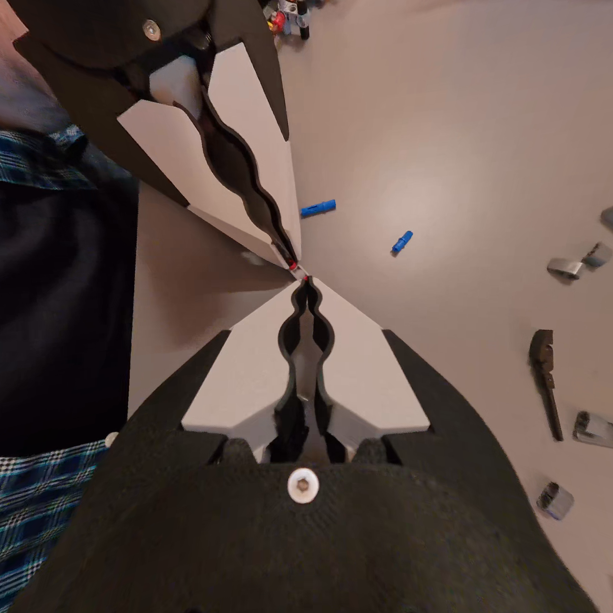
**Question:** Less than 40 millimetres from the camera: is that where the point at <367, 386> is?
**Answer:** no

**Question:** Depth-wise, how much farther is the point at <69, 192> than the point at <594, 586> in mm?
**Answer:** 79 millimetres

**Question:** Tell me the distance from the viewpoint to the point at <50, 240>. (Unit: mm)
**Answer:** 187 millimetres

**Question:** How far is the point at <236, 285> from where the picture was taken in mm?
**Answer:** 183 millimetres

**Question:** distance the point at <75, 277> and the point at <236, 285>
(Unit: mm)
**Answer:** 121 millimetres

